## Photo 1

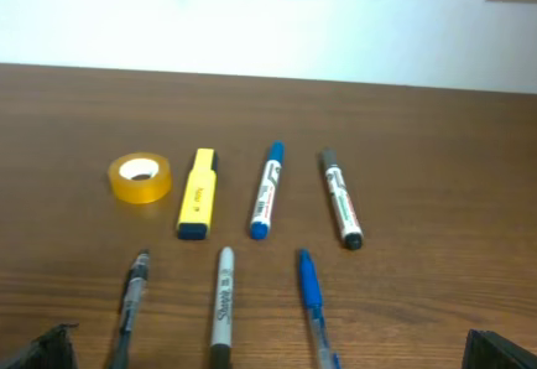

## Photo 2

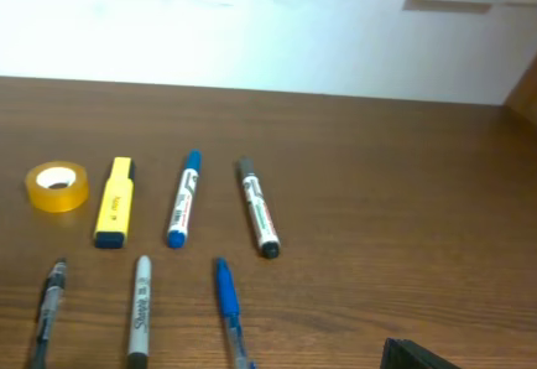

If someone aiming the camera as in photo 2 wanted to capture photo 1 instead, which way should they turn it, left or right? Left
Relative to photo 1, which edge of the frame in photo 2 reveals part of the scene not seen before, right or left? Right
